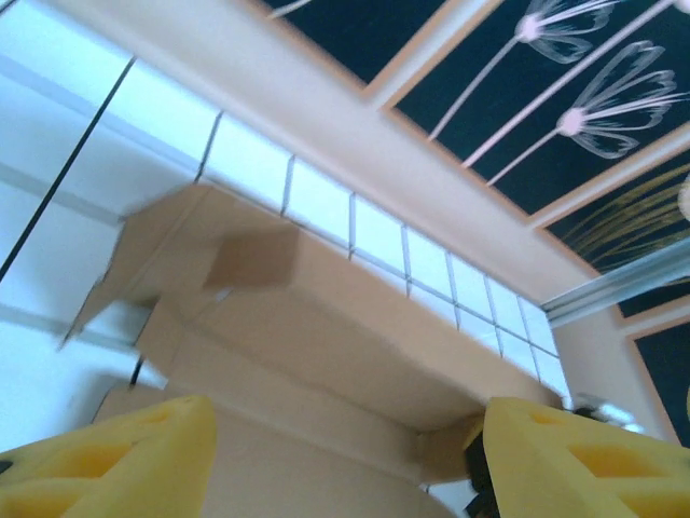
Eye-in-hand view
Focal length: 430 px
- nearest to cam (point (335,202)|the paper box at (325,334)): the paper box at (325,334)
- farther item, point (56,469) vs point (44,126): point (44,126)
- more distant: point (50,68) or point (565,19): point (565,19)
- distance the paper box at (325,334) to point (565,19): 42.1 cm
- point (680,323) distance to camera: 71.5 cm
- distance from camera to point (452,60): 48.3 cm
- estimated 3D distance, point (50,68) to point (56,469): 42.6 cm
